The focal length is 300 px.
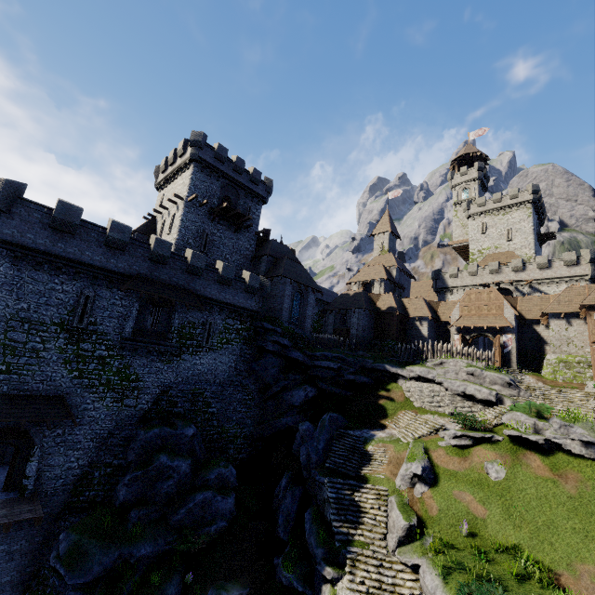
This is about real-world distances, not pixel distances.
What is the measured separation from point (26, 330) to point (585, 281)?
196ft

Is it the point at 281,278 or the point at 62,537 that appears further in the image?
the point at 281,278

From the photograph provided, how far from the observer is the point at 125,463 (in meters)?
19.9

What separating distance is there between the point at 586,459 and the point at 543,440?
6.66ft

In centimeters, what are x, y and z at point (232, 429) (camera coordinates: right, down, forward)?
(-572, 1165, 2634)

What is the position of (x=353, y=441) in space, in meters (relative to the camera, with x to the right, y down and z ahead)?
(4.53, 11.57, 23.97)

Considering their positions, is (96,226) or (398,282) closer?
(96,226)

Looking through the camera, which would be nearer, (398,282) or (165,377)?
(165,377)

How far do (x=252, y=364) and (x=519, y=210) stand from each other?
53972mm

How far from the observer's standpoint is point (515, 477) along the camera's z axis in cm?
1736

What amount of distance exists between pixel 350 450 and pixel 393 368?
1063cm

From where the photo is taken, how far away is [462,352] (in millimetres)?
30422

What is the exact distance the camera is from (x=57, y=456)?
18.3 metres

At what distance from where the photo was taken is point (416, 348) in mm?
32719

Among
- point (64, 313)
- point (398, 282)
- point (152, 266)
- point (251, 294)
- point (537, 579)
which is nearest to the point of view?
point (537, 579)

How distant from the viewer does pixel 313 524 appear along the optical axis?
17.9 metres

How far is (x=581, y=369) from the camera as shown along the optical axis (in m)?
27.3

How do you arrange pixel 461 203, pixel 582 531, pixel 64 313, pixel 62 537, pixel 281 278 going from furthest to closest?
pixel 461 203 > pixel 281 278 > pixel 64 313 > pixel 62 537 > pixel 582 531

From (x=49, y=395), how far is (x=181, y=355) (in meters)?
8.46

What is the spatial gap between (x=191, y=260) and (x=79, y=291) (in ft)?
25.9

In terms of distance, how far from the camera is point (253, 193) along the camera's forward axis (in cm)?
3769

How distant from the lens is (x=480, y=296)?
1383 inches

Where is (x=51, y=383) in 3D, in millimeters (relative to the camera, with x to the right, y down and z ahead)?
(-15214, 5321, 18406)
